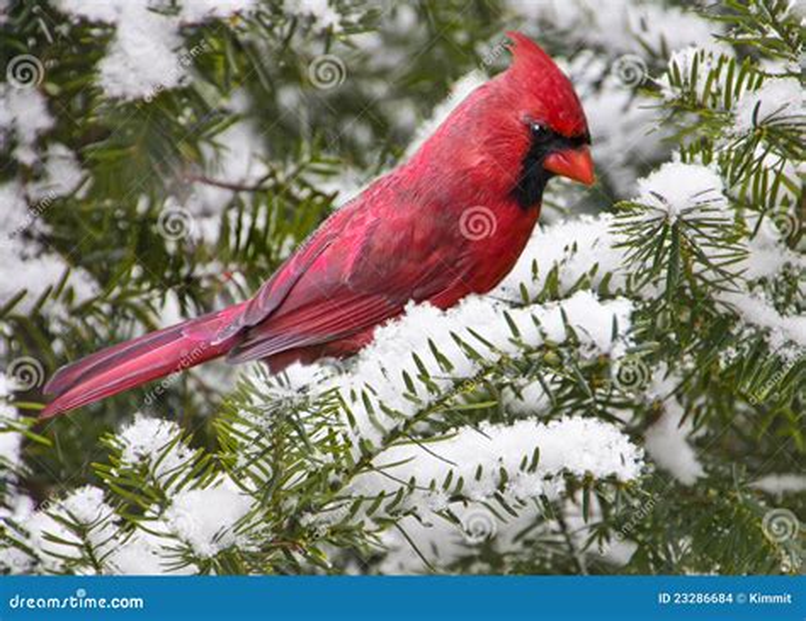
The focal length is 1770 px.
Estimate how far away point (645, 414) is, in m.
0.596
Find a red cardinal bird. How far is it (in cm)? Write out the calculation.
Position in the image: (385, 242)
Opposite edges: (43, 415), (584, 114)
Size in the image = sqrt((584 - 43)^2 + (415 - 114)^2) = 619 px
Real size ≈ 20.5 cm
Distance = focal length * real size / size in the image = 1770 * 20.5 / 619 = 58.6 cm
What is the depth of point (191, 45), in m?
0.603
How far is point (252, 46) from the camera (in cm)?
62.7
